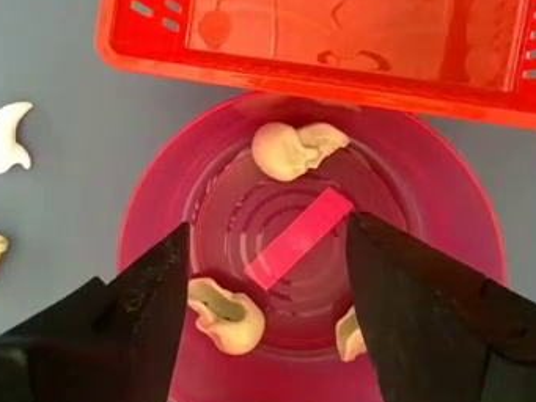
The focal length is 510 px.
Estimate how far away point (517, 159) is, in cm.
18.8
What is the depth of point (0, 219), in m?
0.217
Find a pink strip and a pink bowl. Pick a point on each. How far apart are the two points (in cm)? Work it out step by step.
Pink strip: pixel (299, 237), depth ≈ 19.8 cm
Pink bowl: pixel (440, 200), depth ≈ 17.0 cm
Offset across the image ≈ 4.6 cm
Depth offset = 19.8 − 17.0 = 2.8 cm
Distance = √(offset across the image² + depth offset²) = √(4.6² + 2.8²) = 5.4 cm
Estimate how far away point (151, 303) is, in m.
0.069
